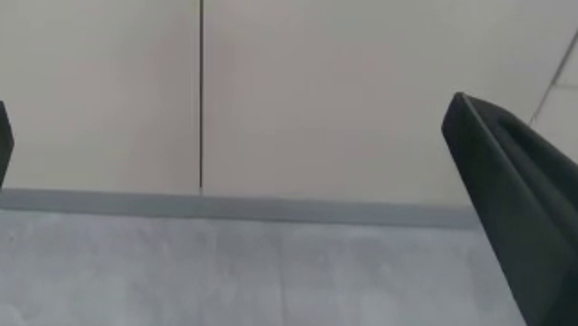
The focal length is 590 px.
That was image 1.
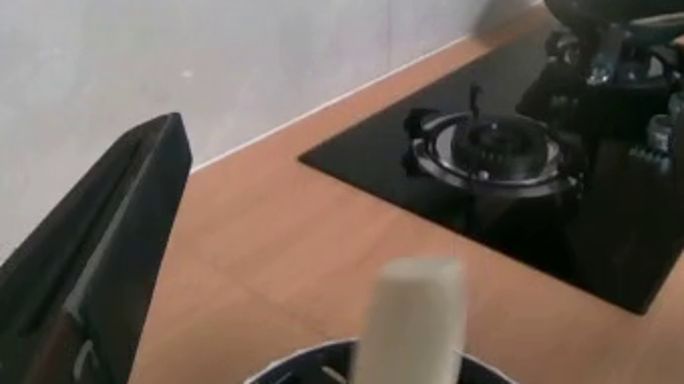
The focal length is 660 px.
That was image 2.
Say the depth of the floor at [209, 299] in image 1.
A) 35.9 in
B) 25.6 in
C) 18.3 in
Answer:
A
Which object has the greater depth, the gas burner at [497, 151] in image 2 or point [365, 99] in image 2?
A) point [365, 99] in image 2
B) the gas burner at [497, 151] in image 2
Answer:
A
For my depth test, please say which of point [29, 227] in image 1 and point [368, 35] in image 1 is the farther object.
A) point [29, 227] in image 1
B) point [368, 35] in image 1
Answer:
A
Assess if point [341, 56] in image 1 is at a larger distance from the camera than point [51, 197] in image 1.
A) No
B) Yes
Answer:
A
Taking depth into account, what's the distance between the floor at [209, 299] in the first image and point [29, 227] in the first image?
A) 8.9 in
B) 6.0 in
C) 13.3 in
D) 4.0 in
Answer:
C
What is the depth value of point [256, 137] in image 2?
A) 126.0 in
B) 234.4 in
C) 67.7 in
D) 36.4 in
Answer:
D
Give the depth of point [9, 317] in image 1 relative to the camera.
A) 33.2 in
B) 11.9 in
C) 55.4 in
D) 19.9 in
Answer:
A
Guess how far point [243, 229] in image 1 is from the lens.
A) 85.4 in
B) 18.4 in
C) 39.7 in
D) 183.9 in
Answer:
C
